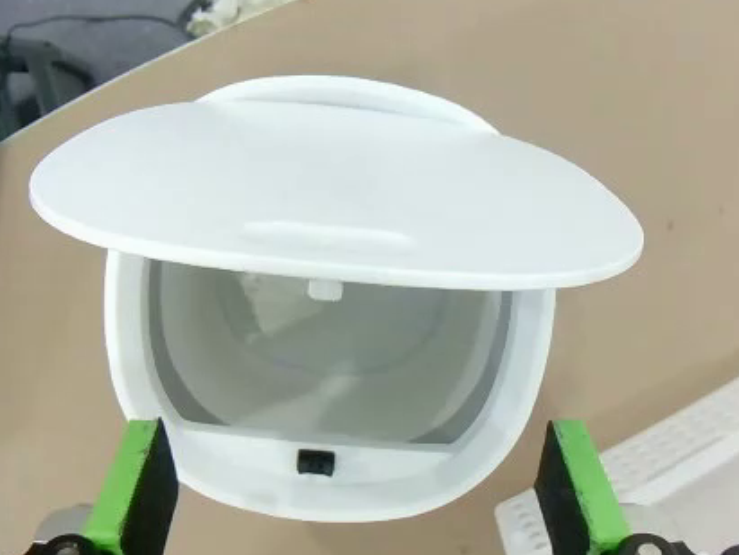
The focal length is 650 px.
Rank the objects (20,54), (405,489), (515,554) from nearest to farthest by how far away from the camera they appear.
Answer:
(405,489) < (515,554) < (20,54)

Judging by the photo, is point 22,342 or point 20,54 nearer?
point 22,342

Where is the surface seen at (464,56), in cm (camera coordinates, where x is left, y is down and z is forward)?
(-4.6, -11.0, 31.0)

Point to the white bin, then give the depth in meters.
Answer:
(329, 467), 0.199 meters

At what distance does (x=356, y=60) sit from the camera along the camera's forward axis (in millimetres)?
309

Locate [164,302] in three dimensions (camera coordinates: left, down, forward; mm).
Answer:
(66, 8, 204)

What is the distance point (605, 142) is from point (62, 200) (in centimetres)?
28.7

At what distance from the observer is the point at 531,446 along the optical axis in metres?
0.338

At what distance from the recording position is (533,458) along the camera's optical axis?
13.33 inches

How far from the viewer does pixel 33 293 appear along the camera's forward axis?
316mm

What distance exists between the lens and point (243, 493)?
0.195m

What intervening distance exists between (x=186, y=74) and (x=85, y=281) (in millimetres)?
116

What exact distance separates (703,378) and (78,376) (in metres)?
0.346

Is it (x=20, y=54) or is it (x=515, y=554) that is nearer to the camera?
(x=515, y=554)

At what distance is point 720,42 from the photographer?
0.313 metres

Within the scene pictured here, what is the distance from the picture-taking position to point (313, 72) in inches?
12.15

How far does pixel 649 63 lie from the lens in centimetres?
31.4

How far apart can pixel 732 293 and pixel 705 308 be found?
20 mm
